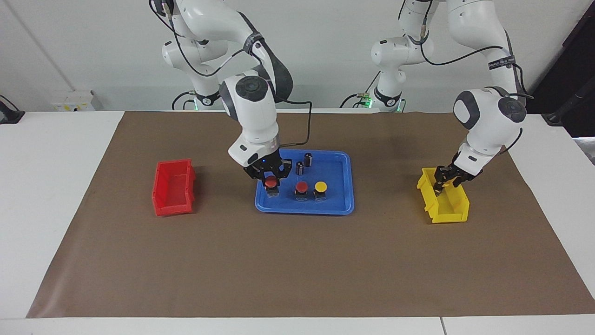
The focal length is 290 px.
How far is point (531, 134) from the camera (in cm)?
120.7
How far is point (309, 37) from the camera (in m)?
1.63
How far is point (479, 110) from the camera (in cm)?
72.5
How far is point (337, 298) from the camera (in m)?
0.81
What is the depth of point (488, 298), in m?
0.82
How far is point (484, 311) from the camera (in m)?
0.80
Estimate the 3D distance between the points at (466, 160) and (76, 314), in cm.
113.1
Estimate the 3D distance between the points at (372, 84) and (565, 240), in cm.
91.9
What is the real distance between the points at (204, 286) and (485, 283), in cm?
82.5
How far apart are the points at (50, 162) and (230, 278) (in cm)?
82.5
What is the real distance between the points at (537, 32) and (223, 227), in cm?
204.0
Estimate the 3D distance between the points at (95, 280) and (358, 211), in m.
0.82
